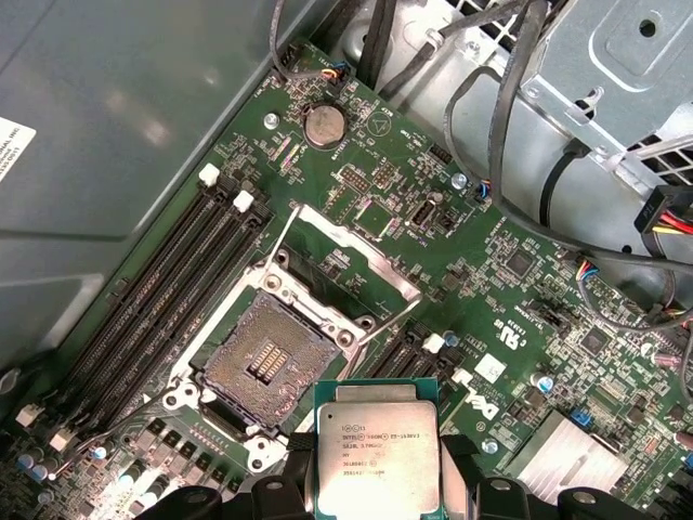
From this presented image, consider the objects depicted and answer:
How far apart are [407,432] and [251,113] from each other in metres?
0.168

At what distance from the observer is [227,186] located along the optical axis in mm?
207

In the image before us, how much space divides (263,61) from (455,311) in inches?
6.24

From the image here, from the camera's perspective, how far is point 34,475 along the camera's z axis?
0.223 m

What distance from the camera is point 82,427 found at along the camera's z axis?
21.4 cm

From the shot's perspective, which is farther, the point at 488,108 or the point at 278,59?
the point at 488,108

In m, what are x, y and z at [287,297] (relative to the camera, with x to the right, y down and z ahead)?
(-0.030, 0.016, 0.216)

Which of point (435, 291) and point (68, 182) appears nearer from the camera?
point (68, 182)

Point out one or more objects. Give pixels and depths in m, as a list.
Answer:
- cpu [376, 455]: 0.139 m
- cover [361, 249]: 0.221 m

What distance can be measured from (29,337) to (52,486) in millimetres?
87

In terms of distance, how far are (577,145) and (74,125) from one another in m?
0.227

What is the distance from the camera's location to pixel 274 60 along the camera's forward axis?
192mm

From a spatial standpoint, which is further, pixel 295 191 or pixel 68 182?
pixel 295 191

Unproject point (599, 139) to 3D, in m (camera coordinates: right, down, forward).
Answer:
(0.085, -0.043, 0.143)

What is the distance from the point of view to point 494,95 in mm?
233

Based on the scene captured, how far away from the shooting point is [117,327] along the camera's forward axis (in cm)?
22.0

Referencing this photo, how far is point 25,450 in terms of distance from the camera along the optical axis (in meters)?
0.222

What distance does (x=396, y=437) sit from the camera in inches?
5.53
